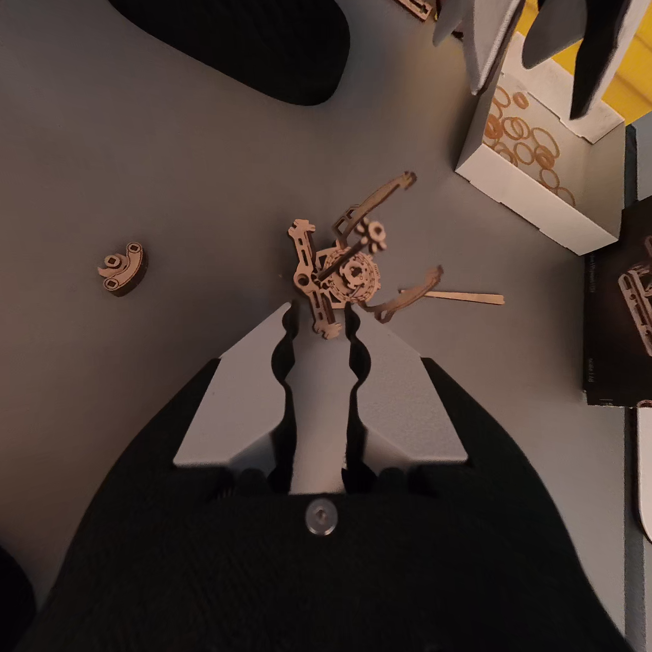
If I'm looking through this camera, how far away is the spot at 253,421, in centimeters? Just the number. 7.2
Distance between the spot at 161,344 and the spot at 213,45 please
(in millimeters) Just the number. 220
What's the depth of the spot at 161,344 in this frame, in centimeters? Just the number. 16.0
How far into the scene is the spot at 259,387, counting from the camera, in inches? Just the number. 3.3
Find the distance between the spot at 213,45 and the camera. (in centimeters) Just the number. 20.0
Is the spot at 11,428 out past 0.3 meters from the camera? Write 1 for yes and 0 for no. 0
